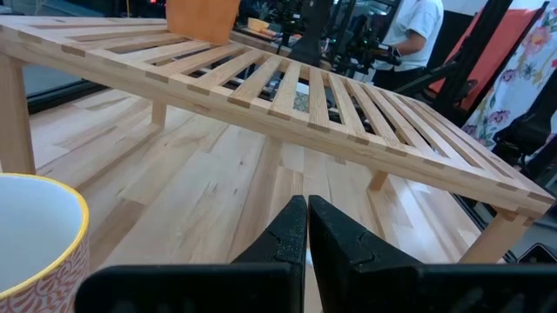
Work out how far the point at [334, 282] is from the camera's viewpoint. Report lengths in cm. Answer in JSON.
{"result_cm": 7.1}
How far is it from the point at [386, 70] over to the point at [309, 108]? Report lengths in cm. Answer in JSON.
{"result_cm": 229.9}
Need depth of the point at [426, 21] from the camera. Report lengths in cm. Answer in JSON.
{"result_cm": 191.1}
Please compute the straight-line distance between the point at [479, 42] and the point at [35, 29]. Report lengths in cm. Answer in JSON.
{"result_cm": 83.8}
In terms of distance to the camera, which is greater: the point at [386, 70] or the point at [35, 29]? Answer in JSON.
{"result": "point at [386, 70]"}
